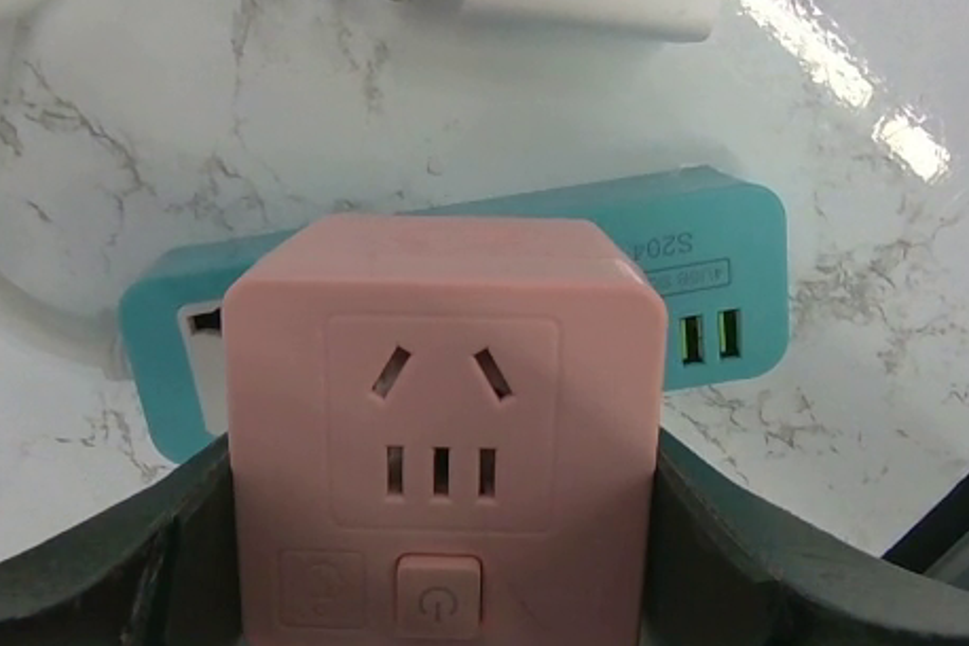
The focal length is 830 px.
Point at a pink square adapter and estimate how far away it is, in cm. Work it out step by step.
Pixel: (447, 380)
Edges: (229, 434), (654, 447)
Size in pixels = sqrt((654 - 229)^2 + (447 - 434)^2) = 425 px
True size: about 5.7 cm
Depth = focal length * true size / size in pixels = 830 * 5.7 / 425 = 11.1 cm
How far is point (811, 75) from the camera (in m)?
0.214
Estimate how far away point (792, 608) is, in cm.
7.3
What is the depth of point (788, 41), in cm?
21.1
